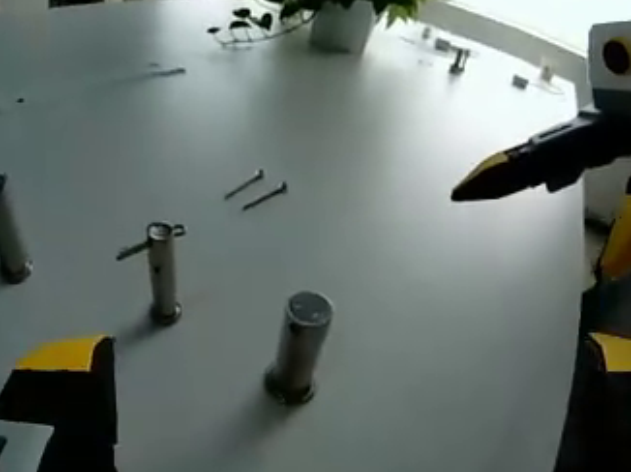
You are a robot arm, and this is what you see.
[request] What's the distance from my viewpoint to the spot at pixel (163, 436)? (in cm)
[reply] 16.9 centimetres
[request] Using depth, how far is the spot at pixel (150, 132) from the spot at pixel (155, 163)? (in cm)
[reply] 6.1 centimetres
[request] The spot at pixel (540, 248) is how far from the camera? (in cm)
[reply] 36.0 centimetres
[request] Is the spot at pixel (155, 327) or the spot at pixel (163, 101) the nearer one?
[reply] the spot at pixel (155, 327)
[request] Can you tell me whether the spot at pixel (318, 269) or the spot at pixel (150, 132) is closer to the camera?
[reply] the spot at pixel (318, 269)
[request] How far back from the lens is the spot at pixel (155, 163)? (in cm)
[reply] 34.2 centimetres
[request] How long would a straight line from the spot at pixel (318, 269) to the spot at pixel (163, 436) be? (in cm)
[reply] 15.5 centimetres
